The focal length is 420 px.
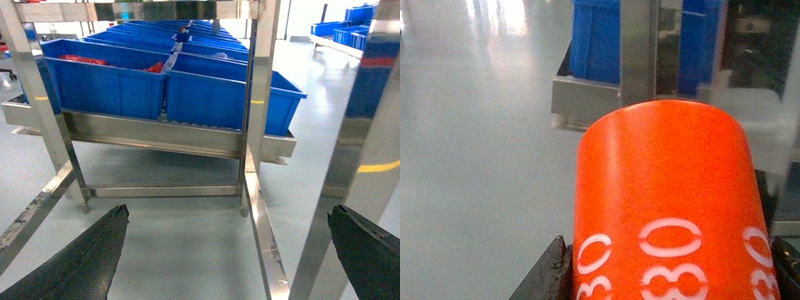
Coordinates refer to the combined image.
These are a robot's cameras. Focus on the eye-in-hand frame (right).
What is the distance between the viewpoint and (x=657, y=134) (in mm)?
87

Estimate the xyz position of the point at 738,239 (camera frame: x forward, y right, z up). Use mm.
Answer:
(75, 25, -17)

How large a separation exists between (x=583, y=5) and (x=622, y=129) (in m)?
0.739

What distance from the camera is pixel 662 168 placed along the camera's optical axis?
81mm

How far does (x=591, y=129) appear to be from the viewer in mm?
97

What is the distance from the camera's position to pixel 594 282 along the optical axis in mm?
76

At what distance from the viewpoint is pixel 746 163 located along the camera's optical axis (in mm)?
86

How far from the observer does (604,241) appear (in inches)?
3.10

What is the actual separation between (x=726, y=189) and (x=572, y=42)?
2.606 ft

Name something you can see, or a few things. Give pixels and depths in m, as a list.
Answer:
- orange cylindrical capacitor [667,243]: 0.073 m

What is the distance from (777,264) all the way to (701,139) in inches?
1.15

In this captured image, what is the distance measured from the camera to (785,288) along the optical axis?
0.247ft

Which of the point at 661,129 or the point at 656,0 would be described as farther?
the point at 656,0

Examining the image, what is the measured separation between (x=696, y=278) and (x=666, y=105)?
3.9 centimetres

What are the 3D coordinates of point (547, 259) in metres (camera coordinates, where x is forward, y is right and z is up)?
(0.079, -0.010, -0.021)

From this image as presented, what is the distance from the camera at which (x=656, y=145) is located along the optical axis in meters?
0.085
